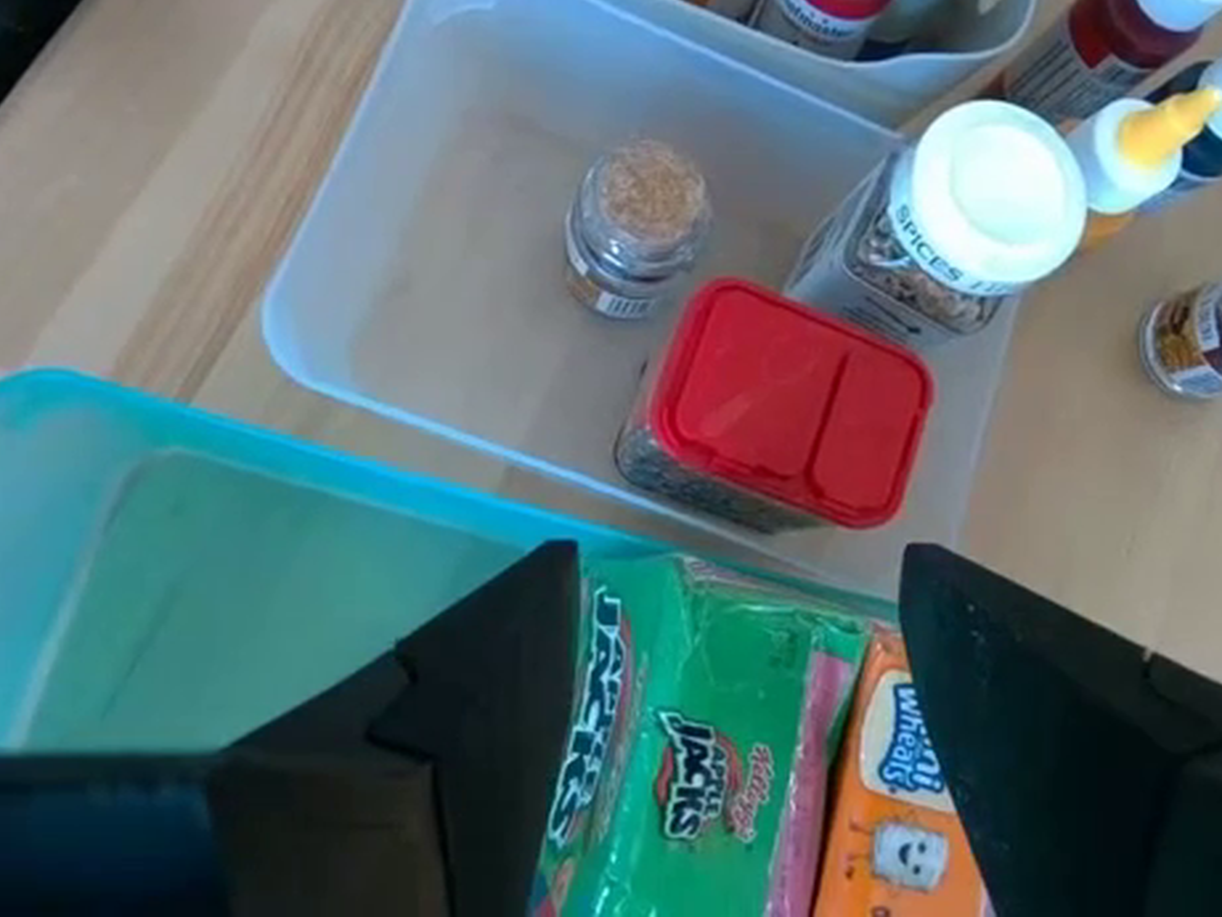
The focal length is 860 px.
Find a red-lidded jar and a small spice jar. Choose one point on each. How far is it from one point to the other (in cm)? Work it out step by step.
Red-lidded jar: pixel (770, 435), depth ≈ 20.5 cm
Small spice jar: pixel (640, 205), depth ≈ 23.2 cm
Difference across the image ≈ 7.0 cm
Depth difference = 23.2 - 20.5 = 2.7 cm
Straight-line distance = √(difference across the image² + depth difference²) = √(7.0² + 2.7²) = 7.5 cm
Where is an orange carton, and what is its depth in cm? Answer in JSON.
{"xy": [899, 873], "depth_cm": 15.1}
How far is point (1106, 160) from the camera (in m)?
0.223
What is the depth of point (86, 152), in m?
0.266
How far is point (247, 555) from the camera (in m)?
0.256
